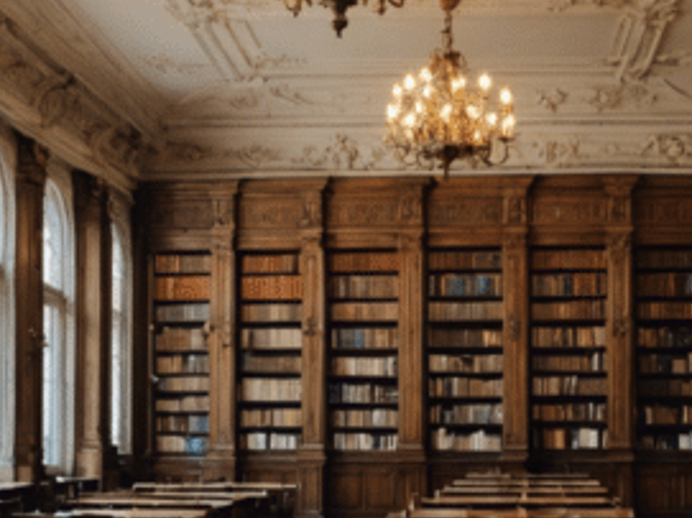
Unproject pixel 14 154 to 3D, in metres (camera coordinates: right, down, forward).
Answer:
(-2.97, -0.92, 10.82)

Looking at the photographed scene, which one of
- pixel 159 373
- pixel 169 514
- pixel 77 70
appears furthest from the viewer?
pixel 159 373

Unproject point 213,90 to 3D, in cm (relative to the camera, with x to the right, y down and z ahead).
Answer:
(-144, -183, 1316)

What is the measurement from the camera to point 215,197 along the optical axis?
13.8 metres

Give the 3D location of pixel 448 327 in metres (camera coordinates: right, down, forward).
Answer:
(1.17, 0.79, 13.32)

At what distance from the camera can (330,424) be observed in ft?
43.8

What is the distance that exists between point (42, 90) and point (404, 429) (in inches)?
207

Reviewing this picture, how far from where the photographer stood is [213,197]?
1380 cm

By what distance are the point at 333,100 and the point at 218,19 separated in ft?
8.96

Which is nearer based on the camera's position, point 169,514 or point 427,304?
point 169,514

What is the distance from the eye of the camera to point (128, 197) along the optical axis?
1370 cm

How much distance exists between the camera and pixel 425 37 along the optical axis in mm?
11531

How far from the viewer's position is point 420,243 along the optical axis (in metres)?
13.3

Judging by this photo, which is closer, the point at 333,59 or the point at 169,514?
the point at 169,514

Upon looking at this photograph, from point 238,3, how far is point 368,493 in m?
5.65

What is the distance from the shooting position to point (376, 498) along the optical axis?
13124 mm

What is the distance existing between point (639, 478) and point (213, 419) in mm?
4809

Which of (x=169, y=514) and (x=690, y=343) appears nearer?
(x=169, y=514)

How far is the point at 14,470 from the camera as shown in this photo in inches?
405

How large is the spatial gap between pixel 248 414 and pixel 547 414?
339cm

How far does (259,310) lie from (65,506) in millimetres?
4030

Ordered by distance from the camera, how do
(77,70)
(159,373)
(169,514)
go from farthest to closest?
(159,373), (77,70), (169,514)

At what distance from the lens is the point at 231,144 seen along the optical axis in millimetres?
13827
